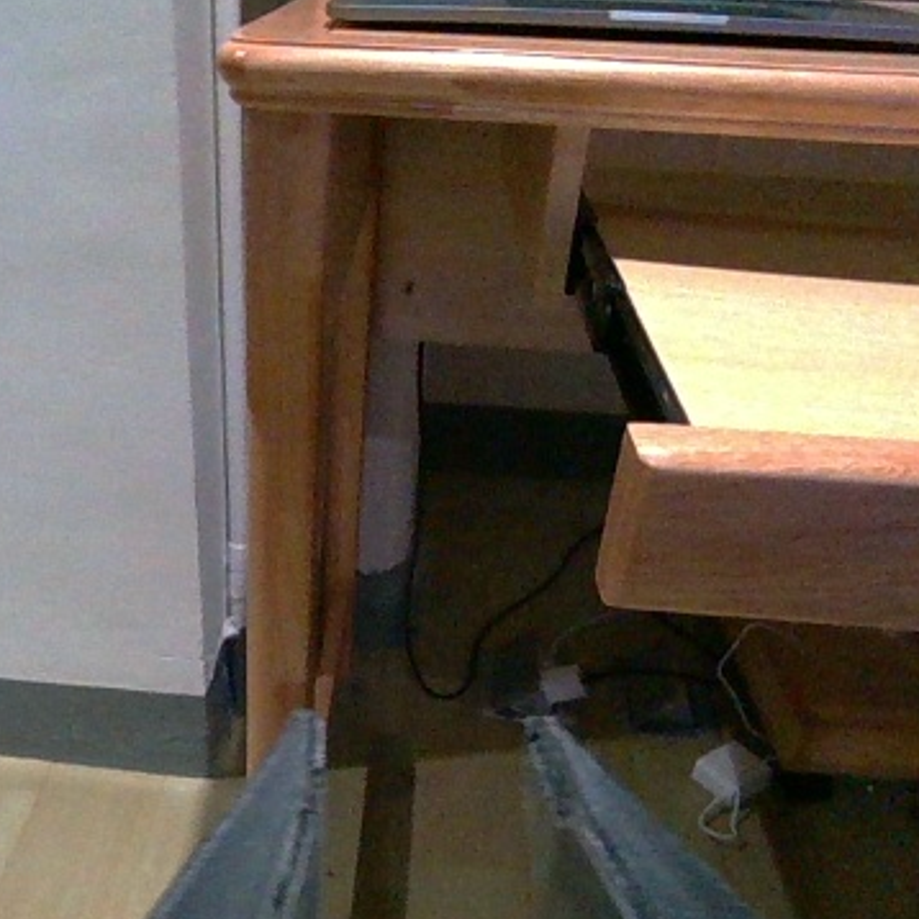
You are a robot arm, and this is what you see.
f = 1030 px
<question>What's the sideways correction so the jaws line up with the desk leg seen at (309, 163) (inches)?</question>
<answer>0.6in to the left</answer>
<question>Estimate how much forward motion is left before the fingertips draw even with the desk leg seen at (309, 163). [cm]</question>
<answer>38.3cm</answer>
